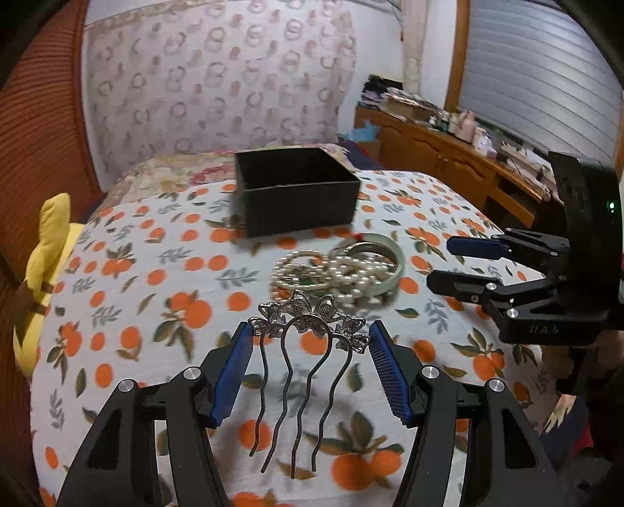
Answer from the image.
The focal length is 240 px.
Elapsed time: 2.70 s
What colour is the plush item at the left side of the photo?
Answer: Yellow
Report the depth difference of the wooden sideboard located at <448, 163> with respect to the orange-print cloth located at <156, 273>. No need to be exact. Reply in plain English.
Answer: 1059 mm, approximately.
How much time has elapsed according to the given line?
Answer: The elapsed time is 2.70 s.
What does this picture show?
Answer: A gripper with blue pads is at a silver hair comb above a fruit-patterned cloth, with pearl strands, a black open box and a second gripper nearby in a furnished room.
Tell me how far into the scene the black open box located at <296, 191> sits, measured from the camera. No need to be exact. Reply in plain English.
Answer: Estimated at 229 mm.
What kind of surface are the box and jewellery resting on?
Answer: A fruit-patterned cloth
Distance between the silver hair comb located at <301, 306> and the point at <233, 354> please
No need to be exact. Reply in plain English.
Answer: The distance is about 49 mm.
